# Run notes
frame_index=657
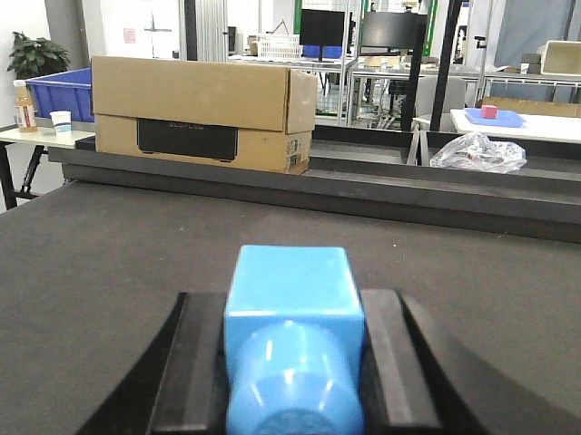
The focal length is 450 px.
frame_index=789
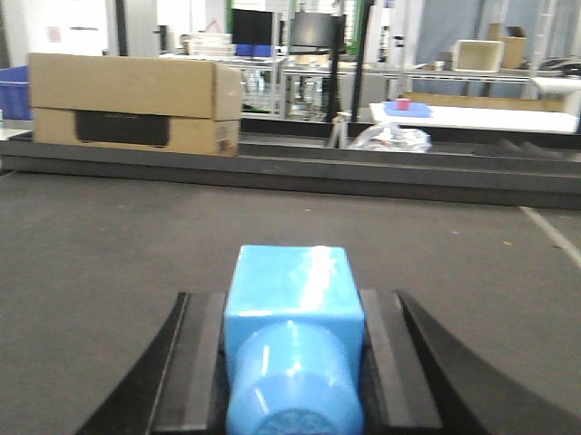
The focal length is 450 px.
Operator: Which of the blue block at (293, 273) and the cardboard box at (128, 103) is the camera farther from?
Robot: cardboard box
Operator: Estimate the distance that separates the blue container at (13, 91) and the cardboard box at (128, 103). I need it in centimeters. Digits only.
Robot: 91.1
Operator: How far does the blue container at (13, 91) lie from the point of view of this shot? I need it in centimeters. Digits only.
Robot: 168.7
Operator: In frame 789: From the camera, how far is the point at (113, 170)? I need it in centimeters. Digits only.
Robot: 110.8
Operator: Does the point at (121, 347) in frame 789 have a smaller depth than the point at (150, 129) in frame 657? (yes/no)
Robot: Yes.
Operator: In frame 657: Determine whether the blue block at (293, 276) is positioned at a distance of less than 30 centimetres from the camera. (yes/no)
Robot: Yes.
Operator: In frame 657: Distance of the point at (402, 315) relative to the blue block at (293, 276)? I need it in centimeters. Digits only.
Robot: 2.6
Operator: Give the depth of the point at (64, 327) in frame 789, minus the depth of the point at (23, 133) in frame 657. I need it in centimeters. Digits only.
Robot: -110.1
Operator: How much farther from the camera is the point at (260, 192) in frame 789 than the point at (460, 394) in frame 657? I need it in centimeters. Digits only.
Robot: 97.8
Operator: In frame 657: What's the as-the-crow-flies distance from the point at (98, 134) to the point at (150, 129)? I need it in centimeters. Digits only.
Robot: 13.8
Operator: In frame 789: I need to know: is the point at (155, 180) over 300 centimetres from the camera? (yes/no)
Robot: No.
